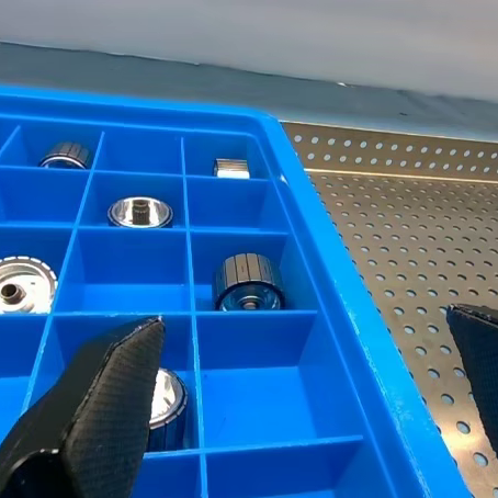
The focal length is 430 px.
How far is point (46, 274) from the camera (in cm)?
17.8
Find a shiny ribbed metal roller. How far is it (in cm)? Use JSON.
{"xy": [248, 284], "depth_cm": 19.0}
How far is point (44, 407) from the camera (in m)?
0.066
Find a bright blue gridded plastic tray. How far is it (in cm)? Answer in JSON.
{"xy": [312, 430], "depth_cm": 17.4}
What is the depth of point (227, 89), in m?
0.498
